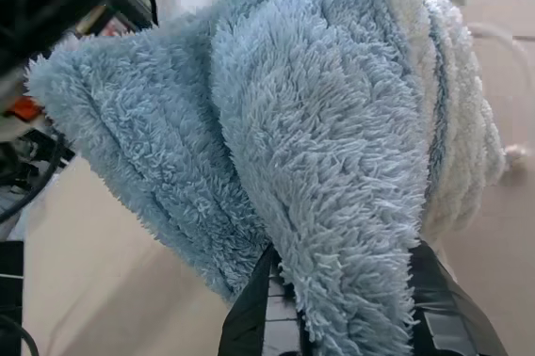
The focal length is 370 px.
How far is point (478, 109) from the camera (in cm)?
9.8
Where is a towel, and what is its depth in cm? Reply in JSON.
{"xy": [283, 116], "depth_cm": 6.6}
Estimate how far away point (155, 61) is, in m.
0.079
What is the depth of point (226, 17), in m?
0.079
